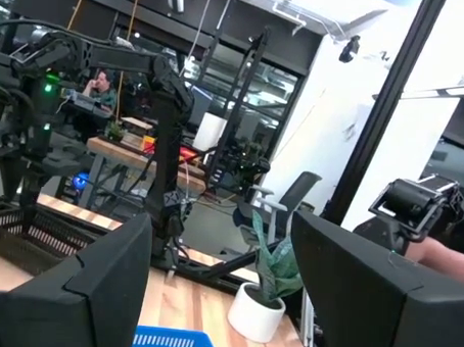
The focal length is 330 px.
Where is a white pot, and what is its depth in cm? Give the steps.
Position in the image: (253, 318)
Endpoints: (233, 302), (278, 324)
Size in pixels = sqrt((278 - 233)^2 + (324 - 302)^2) = 50 px
True size: about 10.1 cm
Distance from the camera = focal length * true size / size in pixels = 330 * 10.1 / 50 = 66.7 cm
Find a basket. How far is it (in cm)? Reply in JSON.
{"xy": [36, 247], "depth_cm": 49.2}
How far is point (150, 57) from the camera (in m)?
0.590
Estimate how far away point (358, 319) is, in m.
0.071
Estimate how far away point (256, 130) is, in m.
4.595
